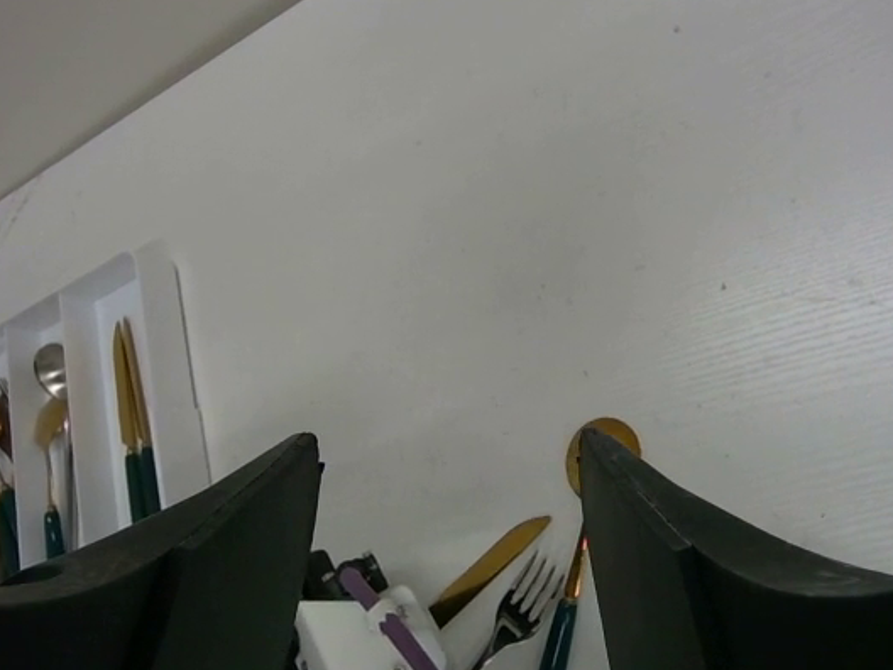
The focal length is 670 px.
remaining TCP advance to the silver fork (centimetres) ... 5.3
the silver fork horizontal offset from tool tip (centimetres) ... 3.5 right
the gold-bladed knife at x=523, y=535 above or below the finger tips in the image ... below
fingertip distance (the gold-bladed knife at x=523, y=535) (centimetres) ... 25.1
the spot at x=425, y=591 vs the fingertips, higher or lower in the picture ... lower
